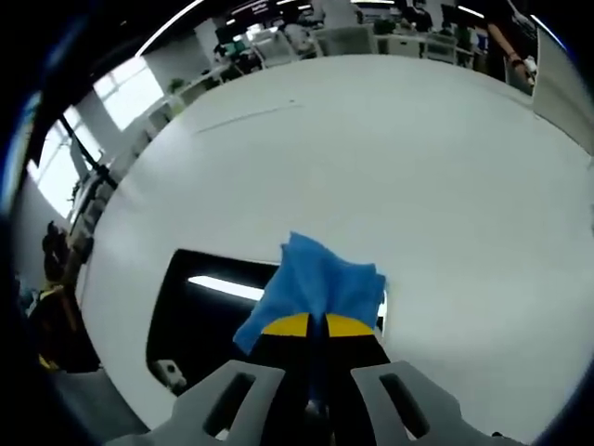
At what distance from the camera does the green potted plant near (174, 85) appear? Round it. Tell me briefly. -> The estimated depth of the green potted plant near (174, 85) from the camera is 97 in.
